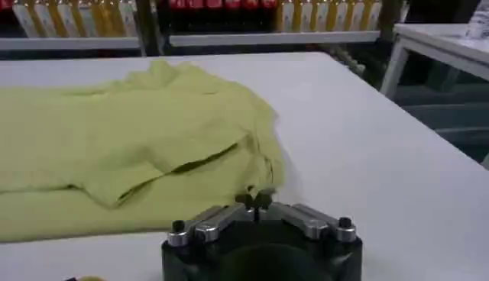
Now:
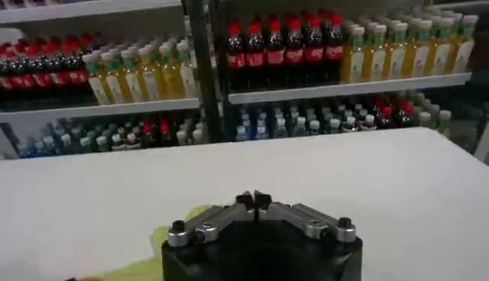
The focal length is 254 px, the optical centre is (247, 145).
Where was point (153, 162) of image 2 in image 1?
[85, 67]
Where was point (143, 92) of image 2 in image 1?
[78, 27]
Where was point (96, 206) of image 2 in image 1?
[27, 90]
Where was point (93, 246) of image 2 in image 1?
[25, 110]
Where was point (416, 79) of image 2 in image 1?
[337, 33]
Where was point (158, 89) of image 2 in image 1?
[95, 26]
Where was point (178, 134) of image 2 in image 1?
hidden
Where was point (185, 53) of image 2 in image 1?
out of view
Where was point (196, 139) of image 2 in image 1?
hidden
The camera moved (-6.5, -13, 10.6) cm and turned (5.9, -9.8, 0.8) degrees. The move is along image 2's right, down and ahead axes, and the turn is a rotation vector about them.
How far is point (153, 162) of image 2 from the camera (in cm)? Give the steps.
Same point in image 1: (85, 67)
Lens distortion: small
Corrected for the turn = (85, 67) rotated by (-5.9, 9.8, -0.8) degrees = (143, 102)
Disparity in y = 102 - 162 = -60 px
Pixels from centre = 102 - 145 = -43 px
Depth = (focal length * move down - pixels from centre * move ahead) / disparity = (254 * (-13) - (-43) * 10.6) / (-60) = (-3302 - (-455.8)) / (-60) = -2846.2 / (-60) = 47.4 cm
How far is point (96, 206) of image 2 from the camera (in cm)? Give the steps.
Same point in image 1: (27, 90)
Lens distortion: small
Corrected for the turn = (27, 90) rotated by (-5.9, 9.8, -0.8) degrees = (96, 124)
Disparity in y = 124 - 206 = -82 px
Pixels from centre = 124 - 145 = -21 px
Depth = (focal length * move down - pixels from centre * move ahead) / disparity = (254 * (-13) - (-21) * 10.6) / (-82) = (-3302 - (-222.6)) / (-82) = -3079.4 / (-82) = 37.6 cm
